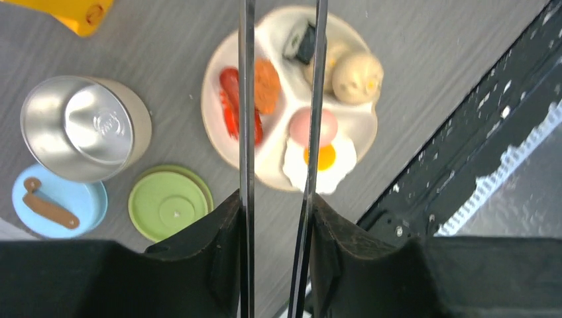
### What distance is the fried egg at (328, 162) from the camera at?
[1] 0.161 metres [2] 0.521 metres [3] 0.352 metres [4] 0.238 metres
3

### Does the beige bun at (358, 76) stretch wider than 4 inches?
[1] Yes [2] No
2

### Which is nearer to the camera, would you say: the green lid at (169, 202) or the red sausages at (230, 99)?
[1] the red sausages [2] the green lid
1

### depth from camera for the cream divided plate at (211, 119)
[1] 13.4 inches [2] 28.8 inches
1

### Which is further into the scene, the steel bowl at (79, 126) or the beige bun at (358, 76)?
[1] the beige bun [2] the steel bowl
2

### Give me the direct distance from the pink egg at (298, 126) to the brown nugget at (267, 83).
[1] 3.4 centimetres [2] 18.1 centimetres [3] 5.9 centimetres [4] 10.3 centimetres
3

